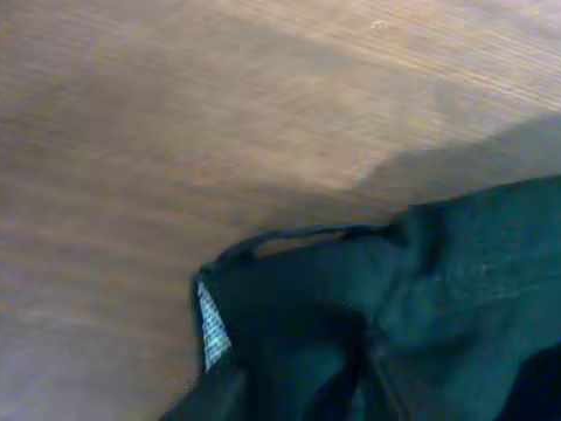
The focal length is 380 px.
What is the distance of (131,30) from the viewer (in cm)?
12.7

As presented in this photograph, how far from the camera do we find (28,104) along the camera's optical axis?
0.384 feet

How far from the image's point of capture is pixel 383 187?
128mm

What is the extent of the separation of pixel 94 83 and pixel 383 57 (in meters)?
0.100

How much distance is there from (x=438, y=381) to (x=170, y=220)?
9.7cm

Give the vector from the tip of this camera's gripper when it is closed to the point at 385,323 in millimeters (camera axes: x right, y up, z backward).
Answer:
(23, 0, -16)

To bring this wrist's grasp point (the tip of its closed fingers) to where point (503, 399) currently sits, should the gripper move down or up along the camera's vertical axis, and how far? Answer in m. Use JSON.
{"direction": "down", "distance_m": 0.029}

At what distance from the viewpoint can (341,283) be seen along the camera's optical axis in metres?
0.105

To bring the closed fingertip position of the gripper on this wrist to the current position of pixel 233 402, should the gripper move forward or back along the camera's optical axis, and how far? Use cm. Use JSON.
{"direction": "back", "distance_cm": 3.0}

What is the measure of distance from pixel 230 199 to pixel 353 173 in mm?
42

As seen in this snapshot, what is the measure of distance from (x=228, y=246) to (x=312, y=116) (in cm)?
5.3

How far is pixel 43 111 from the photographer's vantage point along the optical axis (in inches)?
4.62

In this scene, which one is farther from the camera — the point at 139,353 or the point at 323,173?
the point at 323,173

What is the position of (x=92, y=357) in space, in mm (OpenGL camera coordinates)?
(-49, -39, -104)

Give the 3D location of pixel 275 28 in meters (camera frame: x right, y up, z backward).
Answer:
(-0.002, 0.065, -0.136)

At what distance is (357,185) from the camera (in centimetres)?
12.7

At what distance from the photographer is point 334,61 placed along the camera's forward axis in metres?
0.137

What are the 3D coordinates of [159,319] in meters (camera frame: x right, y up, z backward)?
(-0.033, -0.030, -0.109)

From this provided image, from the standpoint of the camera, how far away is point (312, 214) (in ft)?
0.401

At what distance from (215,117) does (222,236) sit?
0.039m

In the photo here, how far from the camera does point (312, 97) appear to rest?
13.2cm

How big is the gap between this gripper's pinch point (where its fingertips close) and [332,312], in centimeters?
1.1

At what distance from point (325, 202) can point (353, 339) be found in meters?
0.044
